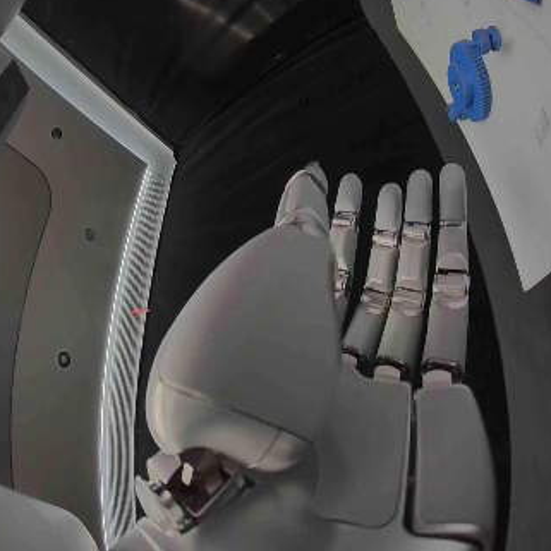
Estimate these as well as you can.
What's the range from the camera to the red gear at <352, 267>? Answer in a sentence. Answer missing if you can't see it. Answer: missing
